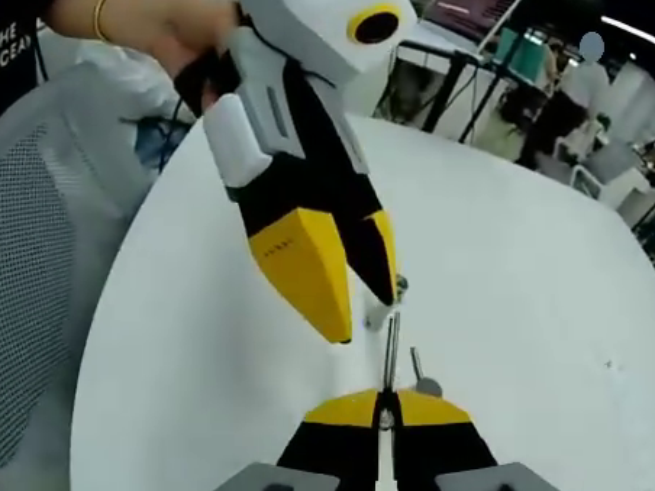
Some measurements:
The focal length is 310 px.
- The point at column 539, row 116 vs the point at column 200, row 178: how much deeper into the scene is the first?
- 1.59 m
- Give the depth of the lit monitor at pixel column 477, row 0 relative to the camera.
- 0.45 m
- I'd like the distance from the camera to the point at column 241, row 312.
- 0.23 m
